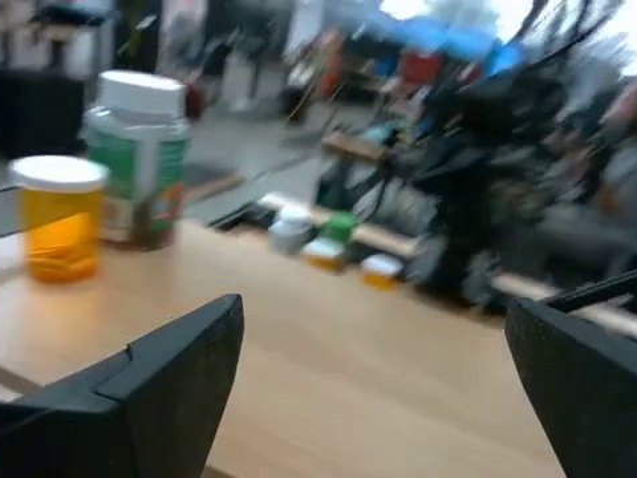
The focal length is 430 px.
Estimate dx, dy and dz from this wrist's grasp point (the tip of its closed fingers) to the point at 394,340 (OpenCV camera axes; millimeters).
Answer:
(34, 47, 173)

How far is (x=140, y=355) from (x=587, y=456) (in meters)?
0.082

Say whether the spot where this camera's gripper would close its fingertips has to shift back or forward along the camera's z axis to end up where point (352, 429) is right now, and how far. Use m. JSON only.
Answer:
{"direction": "forward", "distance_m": 0.099}

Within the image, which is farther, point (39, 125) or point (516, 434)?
point (39, 125)

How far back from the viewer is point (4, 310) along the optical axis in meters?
0.234

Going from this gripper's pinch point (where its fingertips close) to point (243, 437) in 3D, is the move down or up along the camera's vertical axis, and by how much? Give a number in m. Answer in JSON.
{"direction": "down", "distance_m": 0.068}

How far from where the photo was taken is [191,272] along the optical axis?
30.5 cm

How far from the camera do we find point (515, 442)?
21.7 centimetres

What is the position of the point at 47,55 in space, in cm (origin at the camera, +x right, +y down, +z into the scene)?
(-209.4, -142.3, 343.4)

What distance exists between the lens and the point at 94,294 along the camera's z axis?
26.2cm

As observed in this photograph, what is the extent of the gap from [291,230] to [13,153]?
9.051ft

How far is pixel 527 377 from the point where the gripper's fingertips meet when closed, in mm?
36

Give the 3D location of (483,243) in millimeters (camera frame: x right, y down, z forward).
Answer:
(247, 7, 627)

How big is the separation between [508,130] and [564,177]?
7.5 centimetres

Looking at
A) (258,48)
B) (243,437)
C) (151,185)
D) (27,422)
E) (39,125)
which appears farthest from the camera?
(258,48)

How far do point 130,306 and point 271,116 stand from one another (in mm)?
4491

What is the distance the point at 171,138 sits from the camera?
296 millimetres

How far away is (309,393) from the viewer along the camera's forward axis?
0.734ft

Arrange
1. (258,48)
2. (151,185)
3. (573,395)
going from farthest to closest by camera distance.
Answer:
(258,48), (151,185), (573,395)

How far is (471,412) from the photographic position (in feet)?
0.765

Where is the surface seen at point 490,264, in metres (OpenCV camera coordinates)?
(0.260, 0.039, 0.632)

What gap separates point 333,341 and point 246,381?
0.213 feet

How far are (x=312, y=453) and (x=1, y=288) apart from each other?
0.195 m

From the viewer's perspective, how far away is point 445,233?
2.131ft

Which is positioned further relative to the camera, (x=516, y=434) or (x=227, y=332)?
(x=516, y=434)

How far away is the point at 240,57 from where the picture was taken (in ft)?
14.287

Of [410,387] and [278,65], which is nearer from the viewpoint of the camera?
[410,387]
